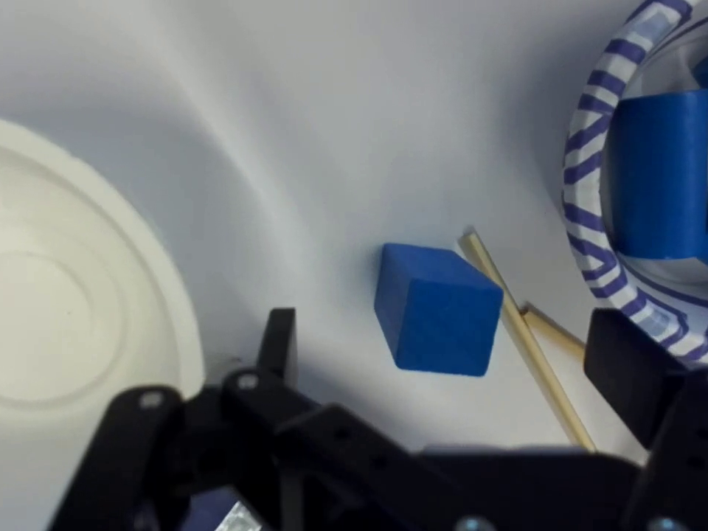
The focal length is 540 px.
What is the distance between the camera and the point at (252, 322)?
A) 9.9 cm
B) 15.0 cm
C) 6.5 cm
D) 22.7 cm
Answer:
D) 22.7 cm
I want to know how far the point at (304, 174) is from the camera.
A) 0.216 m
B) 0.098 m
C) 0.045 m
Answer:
A) 0.216 m
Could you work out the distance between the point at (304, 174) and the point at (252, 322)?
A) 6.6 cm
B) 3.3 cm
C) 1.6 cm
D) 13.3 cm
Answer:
A) 6.6 cm
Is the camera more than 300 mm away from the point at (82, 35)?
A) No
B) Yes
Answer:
A) No
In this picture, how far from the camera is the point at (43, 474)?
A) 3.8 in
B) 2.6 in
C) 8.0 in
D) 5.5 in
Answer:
C) 8.0 in
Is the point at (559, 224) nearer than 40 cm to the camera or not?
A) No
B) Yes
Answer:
B) Yes
